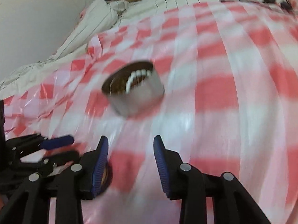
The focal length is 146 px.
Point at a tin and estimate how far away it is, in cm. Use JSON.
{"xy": [134, 93], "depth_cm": 20.6}
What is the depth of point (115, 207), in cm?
13.5
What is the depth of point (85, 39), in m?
0.69
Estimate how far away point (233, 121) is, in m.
0.13
